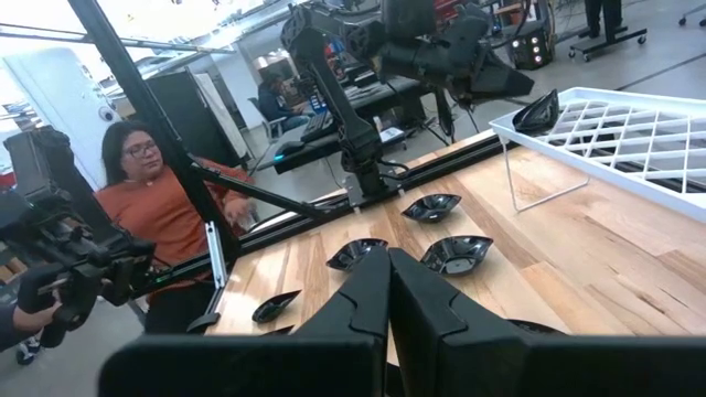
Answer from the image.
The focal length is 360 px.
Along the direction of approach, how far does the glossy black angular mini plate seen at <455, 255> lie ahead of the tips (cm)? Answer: 36.0 centimetres
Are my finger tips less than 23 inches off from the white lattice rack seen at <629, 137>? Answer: Yes
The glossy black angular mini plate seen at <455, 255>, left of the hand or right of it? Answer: Right
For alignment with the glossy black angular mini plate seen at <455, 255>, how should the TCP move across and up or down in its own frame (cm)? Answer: Right by 13.4 centimetres, down by 20.0 centimetres
